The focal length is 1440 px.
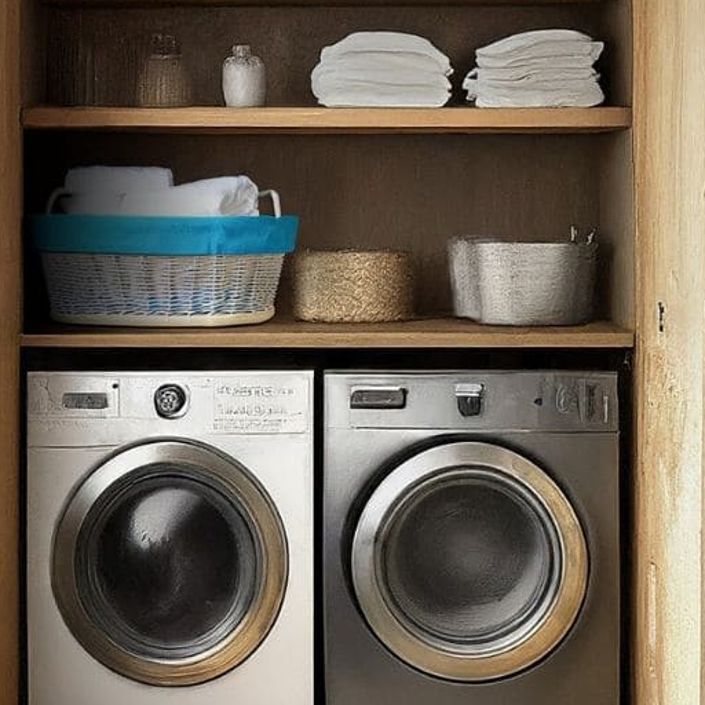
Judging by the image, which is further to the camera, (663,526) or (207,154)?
(207,154)

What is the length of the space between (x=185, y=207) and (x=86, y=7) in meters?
0.70

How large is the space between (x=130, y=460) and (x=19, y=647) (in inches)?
19.1

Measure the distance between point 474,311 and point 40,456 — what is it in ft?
3.34

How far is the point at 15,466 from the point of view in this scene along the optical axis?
308 centimetres

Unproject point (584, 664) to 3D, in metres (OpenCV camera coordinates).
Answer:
(0.50, 0.67, 3.15)

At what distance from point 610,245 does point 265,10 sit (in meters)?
1.02

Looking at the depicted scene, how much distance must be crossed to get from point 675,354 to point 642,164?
1.56 ft

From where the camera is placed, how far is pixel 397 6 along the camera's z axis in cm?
350

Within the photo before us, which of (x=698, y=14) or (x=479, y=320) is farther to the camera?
(x=479, y=320)

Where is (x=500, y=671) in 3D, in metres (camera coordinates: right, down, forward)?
(0.31, 0.68, 3.13)

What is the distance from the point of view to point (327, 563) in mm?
3139

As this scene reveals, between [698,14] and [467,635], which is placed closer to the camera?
[698,14]

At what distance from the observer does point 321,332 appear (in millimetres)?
3143

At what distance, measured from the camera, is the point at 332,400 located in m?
3.11

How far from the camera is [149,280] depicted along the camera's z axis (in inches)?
124

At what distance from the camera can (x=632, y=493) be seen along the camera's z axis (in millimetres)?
3184

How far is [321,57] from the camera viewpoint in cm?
334

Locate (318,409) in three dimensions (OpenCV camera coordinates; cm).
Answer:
(-7, 12, 316)

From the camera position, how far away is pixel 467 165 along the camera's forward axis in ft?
11.7

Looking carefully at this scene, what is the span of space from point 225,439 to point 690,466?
0.98m
